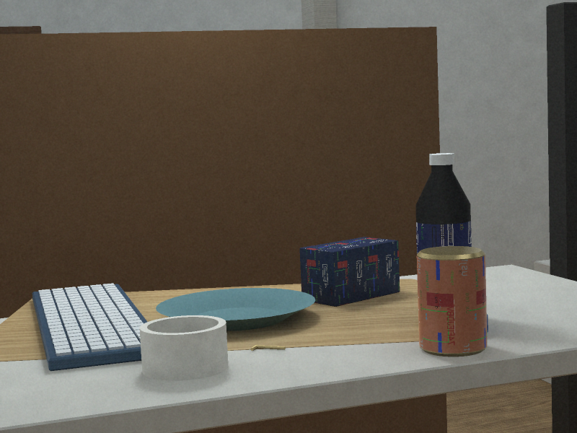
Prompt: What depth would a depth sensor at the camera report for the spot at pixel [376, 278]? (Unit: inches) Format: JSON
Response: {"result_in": 53.9}

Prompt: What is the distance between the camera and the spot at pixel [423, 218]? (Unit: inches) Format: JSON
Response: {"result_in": 46.8}

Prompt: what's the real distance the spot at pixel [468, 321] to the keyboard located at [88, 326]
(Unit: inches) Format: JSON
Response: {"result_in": 18.2}

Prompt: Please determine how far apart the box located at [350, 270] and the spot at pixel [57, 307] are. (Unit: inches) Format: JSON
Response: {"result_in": 15.9}

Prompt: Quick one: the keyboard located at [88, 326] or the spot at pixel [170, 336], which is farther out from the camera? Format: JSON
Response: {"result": "keyboard located at [88, 326]"}

